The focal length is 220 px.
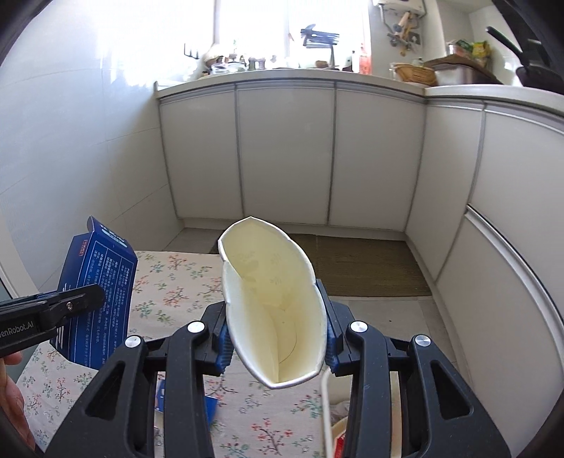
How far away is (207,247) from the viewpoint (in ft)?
3.378

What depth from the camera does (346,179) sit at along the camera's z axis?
2.897 feet

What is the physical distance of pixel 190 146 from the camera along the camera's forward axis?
2.948 ft

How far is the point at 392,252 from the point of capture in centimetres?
95.0

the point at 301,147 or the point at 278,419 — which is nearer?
the point at 278,419

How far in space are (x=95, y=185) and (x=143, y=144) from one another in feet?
1.052

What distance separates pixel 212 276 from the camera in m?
0.465

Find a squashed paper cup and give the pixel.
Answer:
[271,299]

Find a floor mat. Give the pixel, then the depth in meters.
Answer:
(363, 264), 0.889 meters

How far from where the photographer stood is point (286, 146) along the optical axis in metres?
0.848

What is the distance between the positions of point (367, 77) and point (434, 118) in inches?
12.21

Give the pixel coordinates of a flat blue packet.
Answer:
(208, 409)

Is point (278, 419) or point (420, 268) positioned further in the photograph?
point (420, 268)

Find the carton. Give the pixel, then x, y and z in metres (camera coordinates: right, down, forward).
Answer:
(111, 272), at (-0.133, 0.032, 0.136)

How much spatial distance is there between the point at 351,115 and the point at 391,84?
229mm

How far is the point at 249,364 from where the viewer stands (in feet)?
0.237

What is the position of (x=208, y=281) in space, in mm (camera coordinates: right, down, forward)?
(-149, 106, 452)

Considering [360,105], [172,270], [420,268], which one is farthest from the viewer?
[420,268]

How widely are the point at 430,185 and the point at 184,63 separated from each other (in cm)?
141.1

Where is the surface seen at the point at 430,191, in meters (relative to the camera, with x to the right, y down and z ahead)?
(0.614, -0.169, 0.705)

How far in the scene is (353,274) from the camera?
2.761 ft
